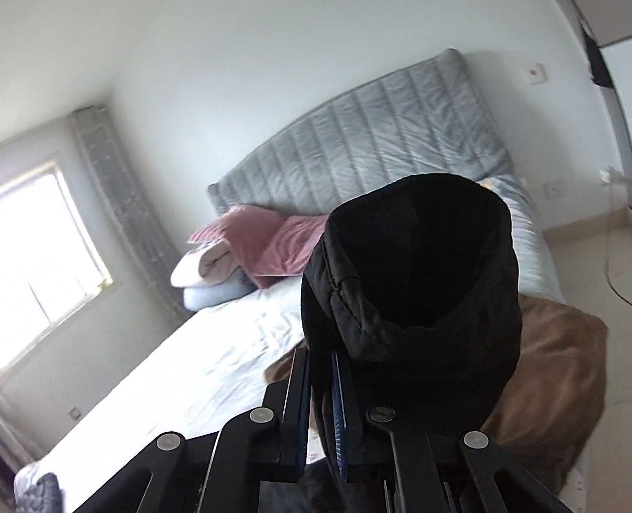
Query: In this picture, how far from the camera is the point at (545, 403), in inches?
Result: It's roughly 9.2 in from the lens.
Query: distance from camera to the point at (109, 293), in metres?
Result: Close to 2.120 m.
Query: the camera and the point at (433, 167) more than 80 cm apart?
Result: yes
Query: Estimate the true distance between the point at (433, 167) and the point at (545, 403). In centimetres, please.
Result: About 115.5 cm.
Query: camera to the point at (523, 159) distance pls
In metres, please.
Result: It's about 1.130 m away.
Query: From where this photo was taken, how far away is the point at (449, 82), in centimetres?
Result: Somewhere near 108.0 cm.
